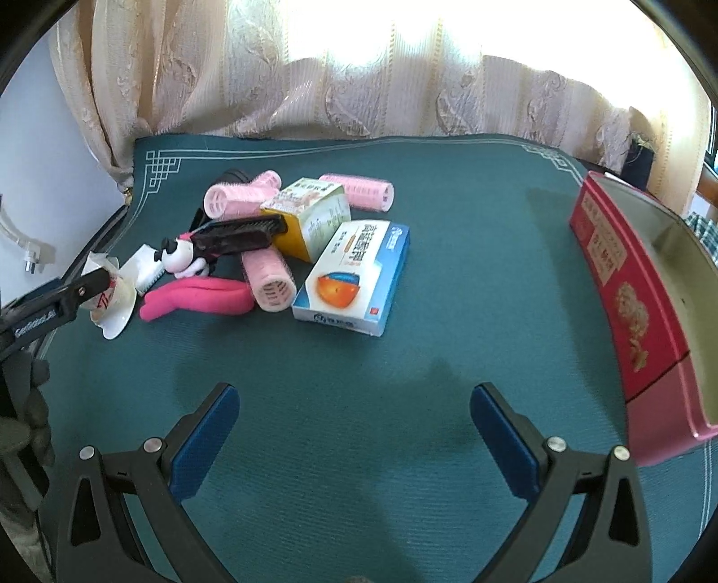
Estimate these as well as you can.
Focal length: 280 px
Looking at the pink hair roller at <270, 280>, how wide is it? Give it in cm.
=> 2.7
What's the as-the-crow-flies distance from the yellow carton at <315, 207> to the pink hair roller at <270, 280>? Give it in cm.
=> 6.1
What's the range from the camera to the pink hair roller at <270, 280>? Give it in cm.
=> 16.5
